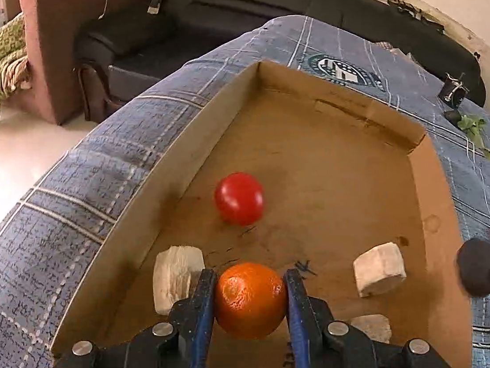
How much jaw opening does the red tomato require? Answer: Best guess: 1 inch.
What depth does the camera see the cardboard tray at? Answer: The cardboard tray sits about 8 inches away.
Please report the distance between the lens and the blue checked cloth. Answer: Roughly 5 inches from the viewpoint.
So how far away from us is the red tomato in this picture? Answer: Somewhere near 6 inches.
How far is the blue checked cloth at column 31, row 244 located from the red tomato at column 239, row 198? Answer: roughly 5 inches
